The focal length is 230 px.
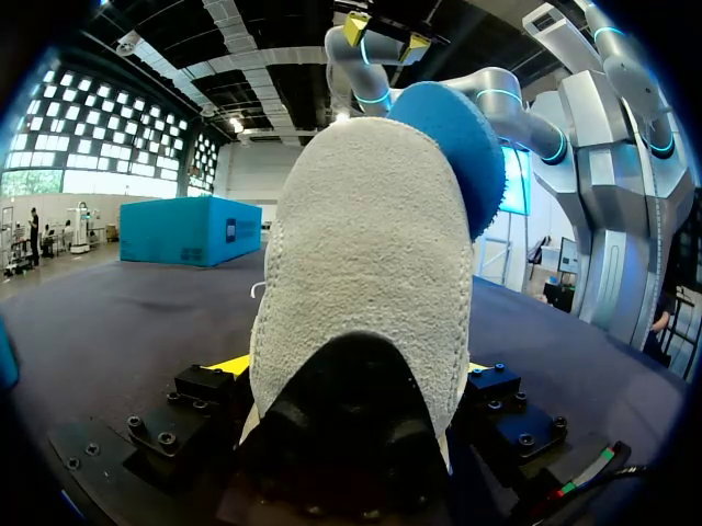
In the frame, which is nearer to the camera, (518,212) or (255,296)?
(255,296)

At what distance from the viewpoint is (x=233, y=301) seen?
0.799 ft

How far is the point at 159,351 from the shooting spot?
120mm

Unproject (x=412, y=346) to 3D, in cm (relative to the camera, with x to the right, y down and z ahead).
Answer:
(1.6, 2.0, 5.5)

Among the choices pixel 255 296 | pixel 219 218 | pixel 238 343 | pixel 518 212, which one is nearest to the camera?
pixel 238 343

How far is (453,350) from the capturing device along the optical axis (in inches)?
2.24

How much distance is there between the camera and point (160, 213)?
35.4 cm

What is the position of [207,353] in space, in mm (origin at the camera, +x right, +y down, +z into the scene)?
(-101, 61, 136)

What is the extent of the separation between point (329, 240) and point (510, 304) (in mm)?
385

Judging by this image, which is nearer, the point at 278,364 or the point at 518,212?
the point at 278,364

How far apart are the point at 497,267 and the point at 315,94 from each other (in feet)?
16.81

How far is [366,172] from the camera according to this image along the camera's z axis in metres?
0.06

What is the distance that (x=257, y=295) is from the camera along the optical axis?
28.0 cm

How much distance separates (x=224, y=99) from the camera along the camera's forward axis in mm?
3764

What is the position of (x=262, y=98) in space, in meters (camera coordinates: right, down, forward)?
(-1.863, -3.687, 3.755)

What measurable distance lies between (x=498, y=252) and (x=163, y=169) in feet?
23.97

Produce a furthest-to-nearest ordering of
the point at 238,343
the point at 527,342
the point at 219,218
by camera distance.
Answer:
1. the point at 219,218
2. the point at 527,342
3. the point at 238,343

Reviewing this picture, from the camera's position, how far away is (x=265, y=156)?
19.279 ft

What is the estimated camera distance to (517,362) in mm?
148

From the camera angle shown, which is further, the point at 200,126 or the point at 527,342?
the point at 200,126

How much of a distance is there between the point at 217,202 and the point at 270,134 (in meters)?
6.67

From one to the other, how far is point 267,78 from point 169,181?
361.7cm

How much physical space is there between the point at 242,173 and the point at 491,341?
7.10 meters
